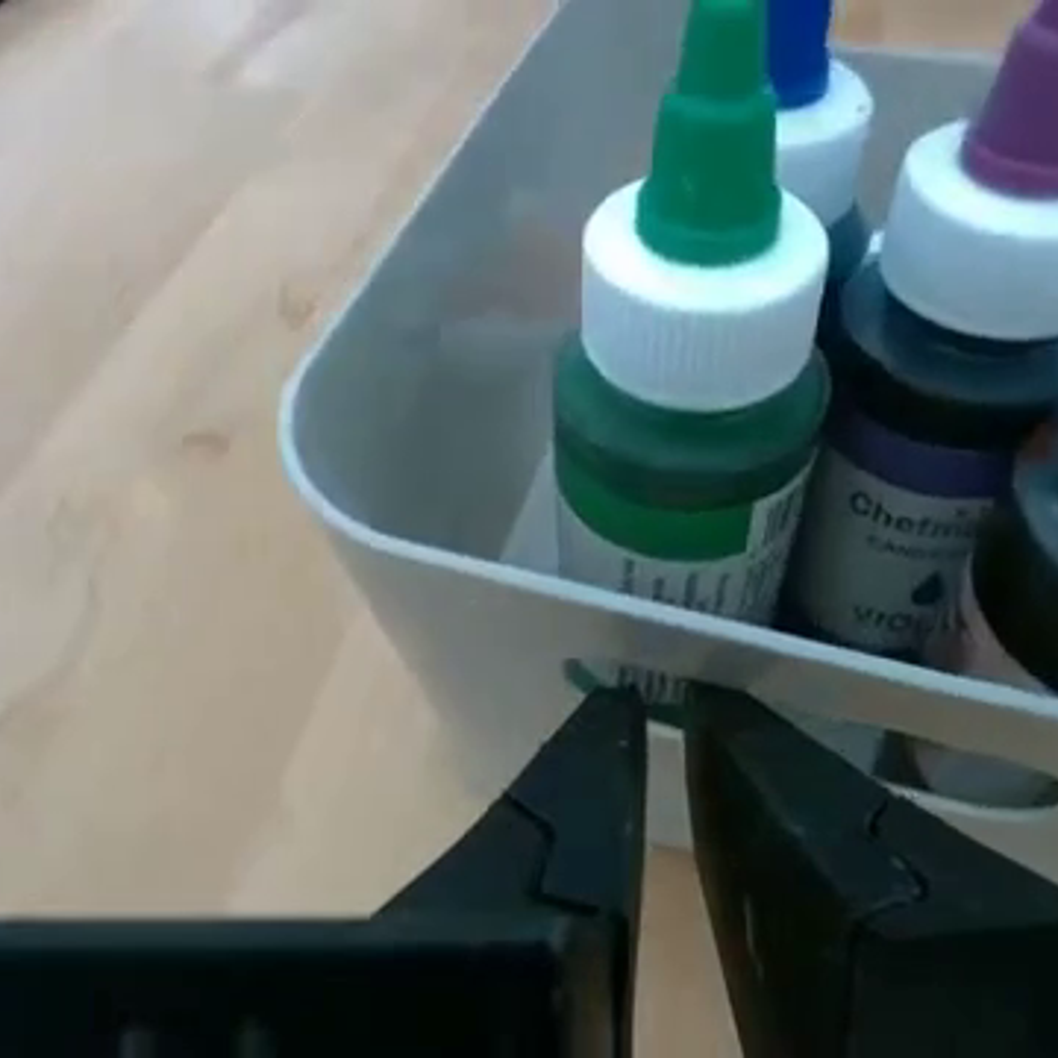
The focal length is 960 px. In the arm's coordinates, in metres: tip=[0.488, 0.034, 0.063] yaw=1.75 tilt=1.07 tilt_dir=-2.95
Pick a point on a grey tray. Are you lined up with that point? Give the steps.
Grey tray: at (498, 636)
Going straight down, the gripper lands at: (654, 706)
Offset right in the image ≈ -0.018 m
Offset up in the image ≈ 0.004 m
Image right, in the arm's axes = (cos(yaw), sin(yaw)) = (cos(1.75), sin(1.75)) = (-0.178, 0.984)
Image up, in the arm's axes = (-sin(yaw), cos(yaw)) = (-0.984, -0.178)
Move = offset right × image right + offset up × image up = -0.018 × (-0.178, 0.984) + 0.004 × (-0.984, -0.178) = (-0.001, -0.018) m
New position = tip + move = (0.488, 0.034) + (-0.001, -0.018) = (0.487, 0.016) m
Length of the move = √((-0.001)² + (-0.018)²) = 0.018 m
Lined up (within 0.02 m)? 0.018 < 0.02, so yes
